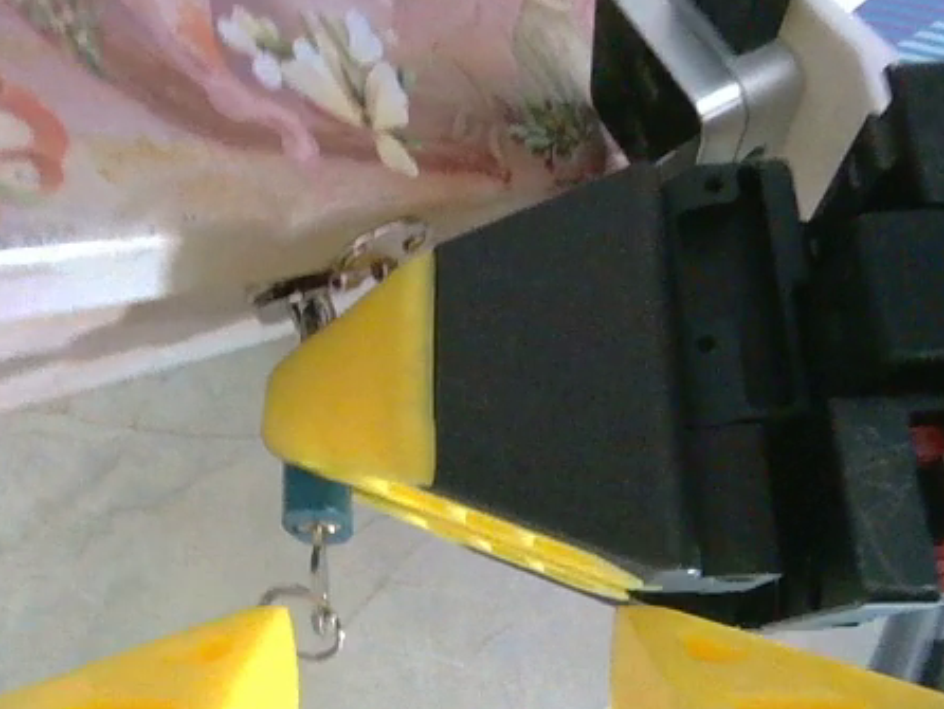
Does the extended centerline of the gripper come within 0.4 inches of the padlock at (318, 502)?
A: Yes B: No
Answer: B
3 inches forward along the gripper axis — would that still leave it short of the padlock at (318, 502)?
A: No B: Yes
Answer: A
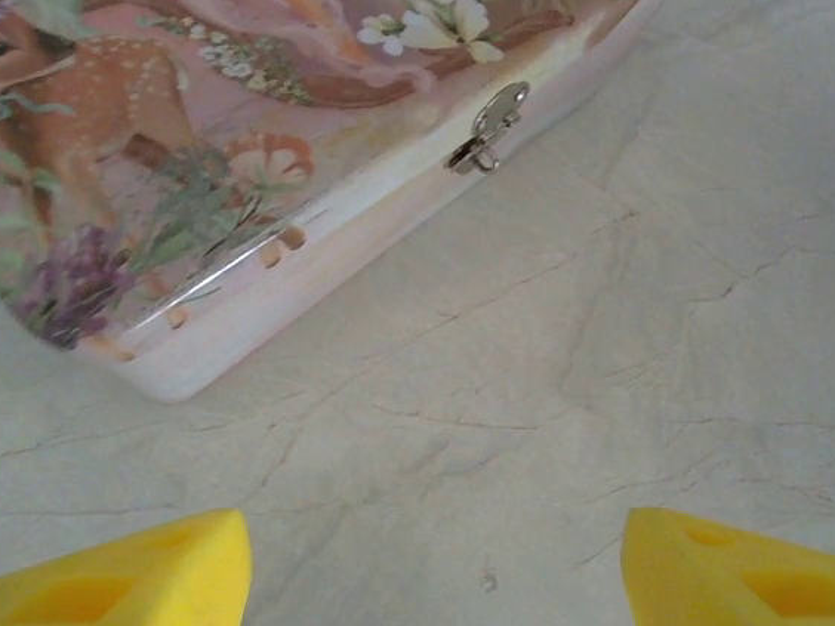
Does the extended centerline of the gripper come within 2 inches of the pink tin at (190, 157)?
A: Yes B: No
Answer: B
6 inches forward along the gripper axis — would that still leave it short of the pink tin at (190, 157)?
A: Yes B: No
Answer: B
